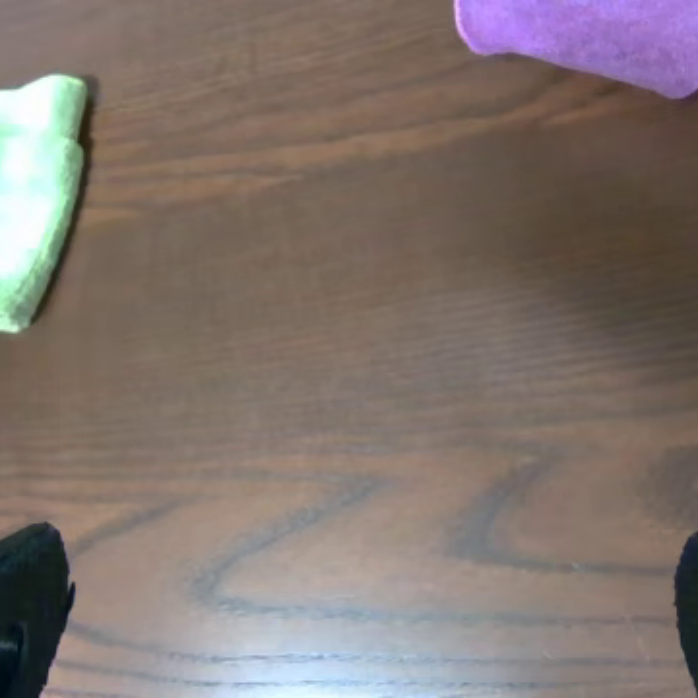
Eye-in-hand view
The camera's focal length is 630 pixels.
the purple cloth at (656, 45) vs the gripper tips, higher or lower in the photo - Higher
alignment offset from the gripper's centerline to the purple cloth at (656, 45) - Right 13.4 cm / up 7.8 cm
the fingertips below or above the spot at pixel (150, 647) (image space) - Above
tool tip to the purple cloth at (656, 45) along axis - 25.2 cm
